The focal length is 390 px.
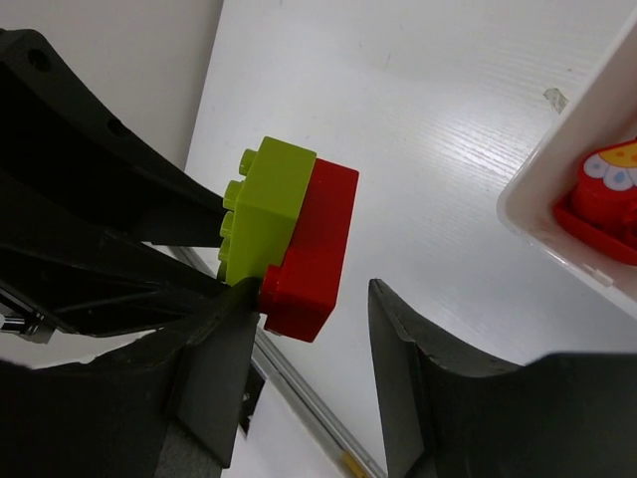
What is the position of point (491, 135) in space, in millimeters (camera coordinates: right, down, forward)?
(138, -84, 326)

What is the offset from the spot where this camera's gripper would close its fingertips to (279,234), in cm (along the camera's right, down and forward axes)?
(-0.9, -2.0, -2.5)

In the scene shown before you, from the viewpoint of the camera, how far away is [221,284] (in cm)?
15.6

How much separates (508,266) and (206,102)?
1.810 feet

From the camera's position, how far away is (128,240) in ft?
0.466

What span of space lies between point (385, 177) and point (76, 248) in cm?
31.6

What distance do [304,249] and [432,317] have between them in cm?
26.9

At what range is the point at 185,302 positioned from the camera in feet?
0.503

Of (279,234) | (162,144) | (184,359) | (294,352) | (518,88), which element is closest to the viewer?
(184,359)

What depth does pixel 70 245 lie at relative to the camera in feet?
0.421

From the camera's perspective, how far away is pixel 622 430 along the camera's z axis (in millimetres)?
30

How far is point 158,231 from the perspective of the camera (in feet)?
0.533

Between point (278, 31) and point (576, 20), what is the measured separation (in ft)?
1.201

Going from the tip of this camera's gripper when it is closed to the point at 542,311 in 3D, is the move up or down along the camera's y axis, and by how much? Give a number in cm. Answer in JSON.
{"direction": "down", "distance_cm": 3.9}

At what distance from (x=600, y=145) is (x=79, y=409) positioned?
0.961 feet

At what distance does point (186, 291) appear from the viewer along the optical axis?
14.7cm

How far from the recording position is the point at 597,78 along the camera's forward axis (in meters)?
0.198

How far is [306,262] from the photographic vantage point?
0.127 meters

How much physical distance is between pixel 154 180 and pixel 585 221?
25.8 cm

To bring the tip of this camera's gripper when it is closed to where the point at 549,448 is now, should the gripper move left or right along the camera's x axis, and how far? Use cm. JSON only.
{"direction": "right", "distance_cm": 2.5}

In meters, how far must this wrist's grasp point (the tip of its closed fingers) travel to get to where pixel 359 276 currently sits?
0.283

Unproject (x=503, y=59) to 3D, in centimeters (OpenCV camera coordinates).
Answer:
(14.5, -14.6, 31.9)

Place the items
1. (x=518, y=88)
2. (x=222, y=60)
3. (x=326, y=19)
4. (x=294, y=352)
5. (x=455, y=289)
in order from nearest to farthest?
(x=518, y=88)
(x=455, y=289)
(x=326, y=19)
(x=294, y=352)
(x=222, y=60)

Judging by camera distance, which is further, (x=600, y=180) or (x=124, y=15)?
(x=124, y=15)

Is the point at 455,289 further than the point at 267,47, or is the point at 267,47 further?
the point at 267,47

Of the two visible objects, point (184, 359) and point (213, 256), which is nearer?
point (184, 359)

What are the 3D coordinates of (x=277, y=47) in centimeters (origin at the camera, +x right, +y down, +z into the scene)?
(-6.8, -25.5, 52.5)
